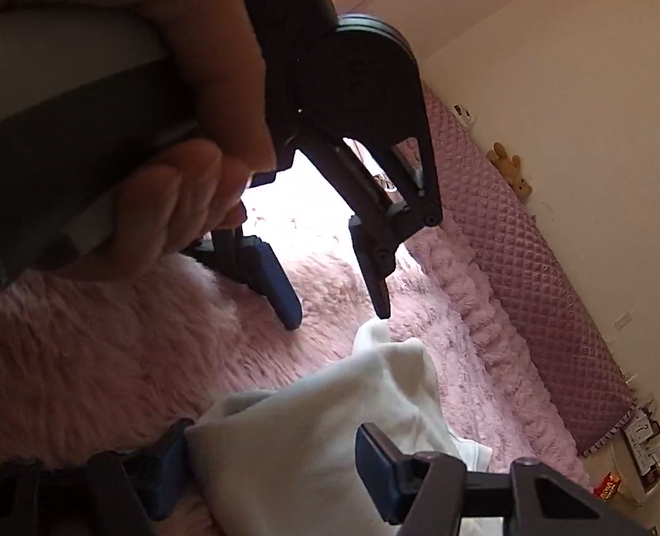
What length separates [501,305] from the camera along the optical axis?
183.9 centimetres

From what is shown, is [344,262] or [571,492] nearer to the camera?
[571,492]

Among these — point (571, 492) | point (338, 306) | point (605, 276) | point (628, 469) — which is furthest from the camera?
point (605, 276)

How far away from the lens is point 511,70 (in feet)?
7.103

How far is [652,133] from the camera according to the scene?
75.76 inches

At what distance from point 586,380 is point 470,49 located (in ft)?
5.775

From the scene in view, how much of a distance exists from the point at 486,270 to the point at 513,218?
0.958ft

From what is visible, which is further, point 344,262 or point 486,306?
point 486,306

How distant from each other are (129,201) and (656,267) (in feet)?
8.369

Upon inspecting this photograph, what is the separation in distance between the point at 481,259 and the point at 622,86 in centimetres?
134.4

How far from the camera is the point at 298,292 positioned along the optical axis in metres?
0.274

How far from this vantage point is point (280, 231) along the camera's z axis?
311mm

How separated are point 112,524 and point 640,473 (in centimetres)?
250.5

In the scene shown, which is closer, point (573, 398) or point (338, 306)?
point (338, 306)

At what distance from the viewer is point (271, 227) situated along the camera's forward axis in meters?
0.299

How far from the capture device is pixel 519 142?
2174 millimetres

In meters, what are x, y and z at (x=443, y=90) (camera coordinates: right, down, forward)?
(0.617, -0.948, 2.274)

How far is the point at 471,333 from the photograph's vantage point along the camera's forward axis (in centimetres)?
149.1

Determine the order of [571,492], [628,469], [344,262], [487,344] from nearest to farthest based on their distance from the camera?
[571,492]
[344,262]
[487,344]
[628,469]

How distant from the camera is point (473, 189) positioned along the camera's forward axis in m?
1.988

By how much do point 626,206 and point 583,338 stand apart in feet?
2.483

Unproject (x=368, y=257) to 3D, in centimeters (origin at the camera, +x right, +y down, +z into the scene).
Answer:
(1.9, -0.5, 22.6)

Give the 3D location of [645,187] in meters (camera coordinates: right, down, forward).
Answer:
(1.649, -0.467, 1.959)
